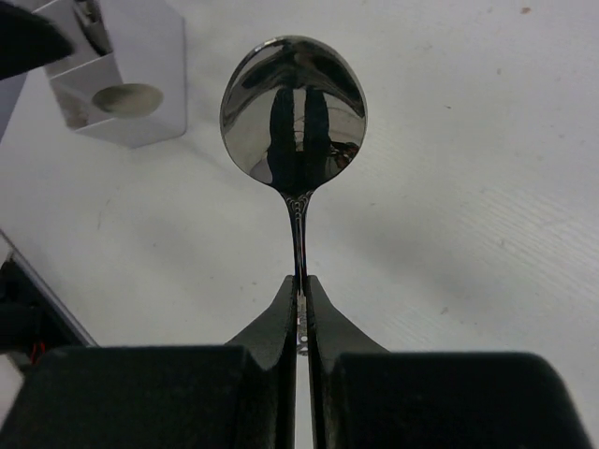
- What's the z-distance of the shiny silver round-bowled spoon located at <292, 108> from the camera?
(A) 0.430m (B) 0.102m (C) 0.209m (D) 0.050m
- B
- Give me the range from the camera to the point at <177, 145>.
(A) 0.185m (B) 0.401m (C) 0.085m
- B
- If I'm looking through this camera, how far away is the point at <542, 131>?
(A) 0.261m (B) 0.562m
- A
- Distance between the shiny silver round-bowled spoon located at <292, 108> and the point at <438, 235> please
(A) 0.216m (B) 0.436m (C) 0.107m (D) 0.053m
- A
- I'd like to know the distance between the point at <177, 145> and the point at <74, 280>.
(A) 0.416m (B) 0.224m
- B
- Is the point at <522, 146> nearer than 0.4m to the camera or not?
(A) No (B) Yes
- B
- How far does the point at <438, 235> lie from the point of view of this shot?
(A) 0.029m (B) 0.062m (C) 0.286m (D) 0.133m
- C
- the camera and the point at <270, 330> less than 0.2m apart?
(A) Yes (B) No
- A
